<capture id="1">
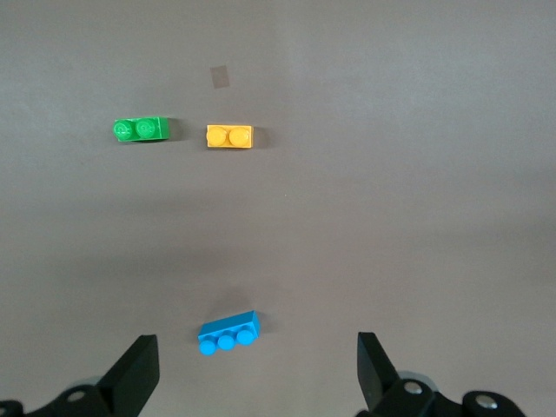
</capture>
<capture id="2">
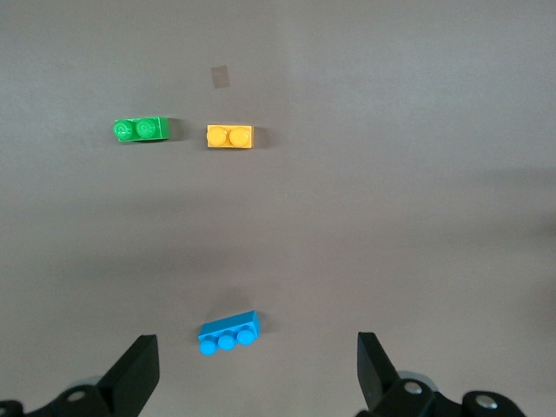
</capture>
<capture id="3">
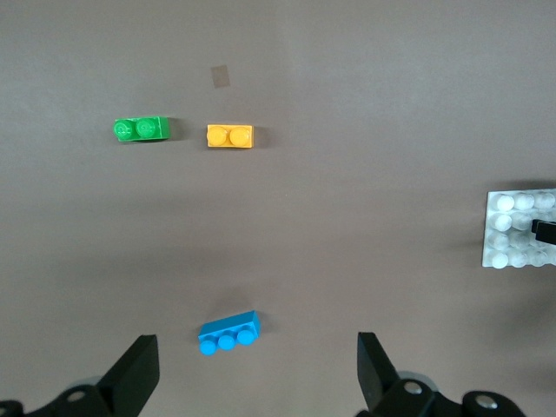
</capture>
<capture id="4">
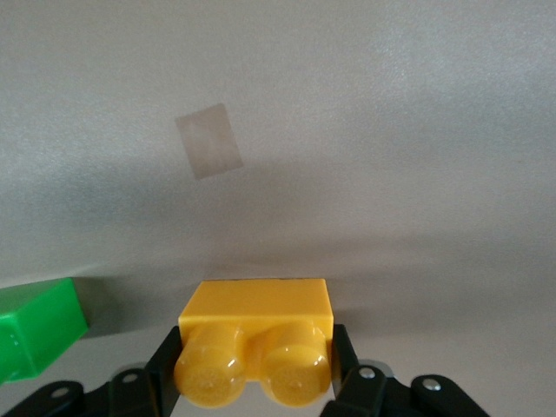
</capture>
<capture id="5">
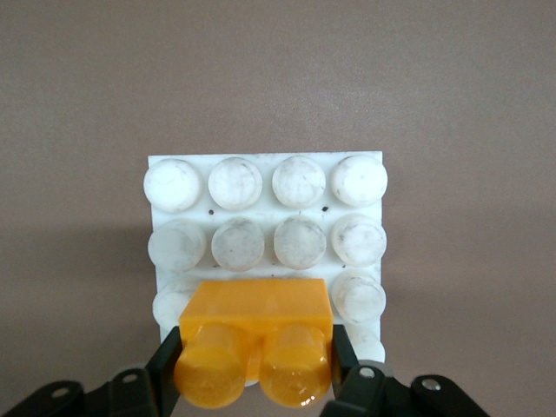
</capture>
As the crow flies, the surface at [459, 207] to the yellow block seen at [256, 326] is 0.136 meters.
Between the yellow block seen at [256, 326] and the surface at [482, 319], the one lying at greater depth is the surface at [482, 319].
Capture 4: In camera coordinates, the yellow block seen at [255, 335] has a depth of 0.135 meters.
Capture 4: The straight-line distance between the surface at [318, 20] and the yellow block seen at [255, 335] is 0.135 meters.
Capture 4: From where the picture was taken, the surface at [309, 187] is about 0.160 meters away.
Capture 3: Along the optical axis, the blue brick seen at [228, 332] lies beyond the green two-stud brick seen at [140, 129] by 0.092 meters.
